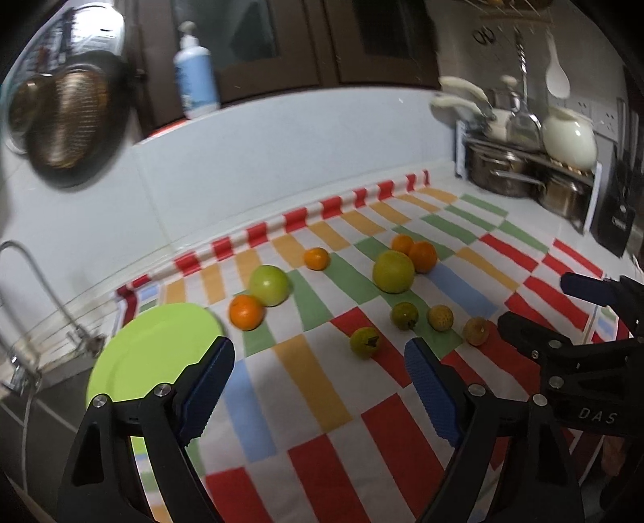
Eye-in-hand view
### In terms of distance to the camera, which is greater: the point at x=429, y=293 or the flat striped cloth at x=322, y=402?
the point at x=429, y=293

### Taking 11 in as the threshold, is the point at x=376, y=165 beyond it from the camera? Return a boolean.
true

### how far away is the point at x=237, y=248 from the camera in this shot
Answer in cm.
~42.3 cm

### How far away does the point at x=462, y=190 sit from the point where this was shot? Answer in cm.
~50.4 cm

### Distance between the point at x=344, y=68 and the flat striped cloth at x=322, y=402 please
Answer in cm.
~59.3 cm

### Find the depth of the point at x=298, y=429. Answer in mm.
~178 mm

